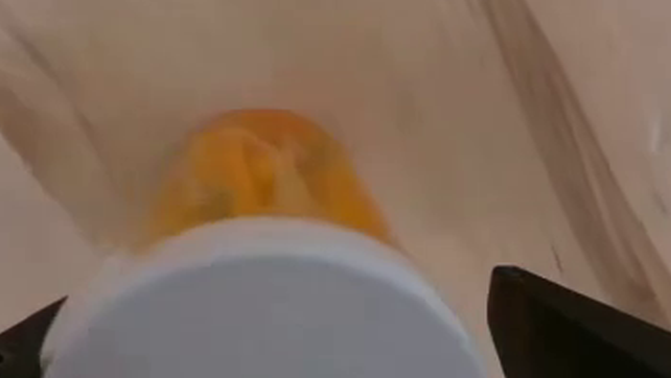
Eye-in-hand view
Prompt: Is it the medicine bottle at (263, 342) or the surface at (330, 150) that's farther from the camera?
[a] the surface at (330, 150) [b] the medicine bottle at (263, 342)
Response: a

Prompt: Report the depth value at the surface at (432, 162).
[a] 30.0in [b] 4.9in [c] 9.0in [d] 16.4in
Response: b

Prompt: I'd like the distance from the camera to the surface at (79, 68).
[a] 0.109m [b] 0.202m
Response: a

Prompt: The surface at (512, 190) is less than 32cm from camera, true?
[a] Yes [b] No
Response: a

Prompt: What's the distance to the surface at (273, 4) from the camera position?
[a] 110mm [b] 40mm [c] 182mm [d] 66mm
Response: a

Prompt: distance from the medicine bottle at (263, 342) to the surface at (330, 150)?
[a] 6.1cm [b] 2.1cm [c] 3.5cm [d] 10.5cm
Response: a

